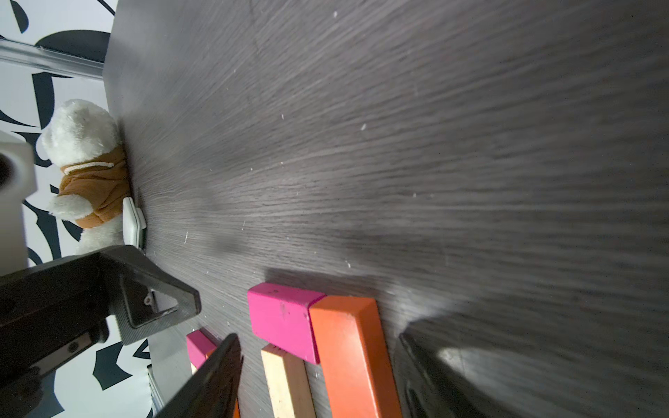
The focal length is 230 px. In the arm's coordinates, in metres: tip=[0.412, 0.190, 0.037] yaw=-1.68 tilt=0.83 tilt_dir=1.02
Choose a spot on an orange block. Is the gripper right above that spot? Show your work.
Orange block: pixel (356, 358)
Where the gripper would land: (335, 336)
Gap right in the picture ≈ 0.010 m
Gap up in the picture ≈ -0.004 m
Picture right, in the arm's axes = (cos(yaw), sin(yaw)) = (cos(-1.68), sin(-1.68)) = (-0.109, -0.994)
Picture up, in the arm's axes = (-sin(yaw), cos(yaw)) = (0.994, -0.109)
Move = gap right · picture right + gap up · picture up = 0.010 · (-0.109, -0.994) + (-0.004) · (0.994, -0.109) = (-0.005, -0.010) m
Goal = tip + move = (0.412, 0.190) + (-0.005, -0.010) = (0.407, 0.180) m
Distance to move = √((-0.005)² + (-0.010)²) = 0.011 m
Lined up (within 0.02 m)? 0.011 < 0.02, so yes
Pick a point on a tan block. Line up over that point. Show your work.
Tan block: pixel (287, 383)
Where the gripper would land: (335, 336)
Gap right in the picture ≈ -0.037 m
Gap up in the picture ≈ -0.046 m
Picture right, in the arm's axes = (cos(yaw), sin(yaw)) = (cos(-1.68), sin(-1.68)) = (-0.109, -0.994)
Picture up, in the arm's axes = (-sin(yaw), cos(yaw)) = (0.994, -0.109)
Move = gap right · picture right + gap up · picture up = -0.037 · (-0.109, -0.994) + (-0.046) · (0.994, -0.109) = (-0.042, 0.042) m
Goal = tip + move = (0.412, 0.190) + (-0.042, 0.042) = (0.370, 0.232) m
Distance to move = √((-0.042)² + 0.042²) = 0.059 m
Already lined up (within 0.02 m)? 0.059 ≥ 0.02, so no
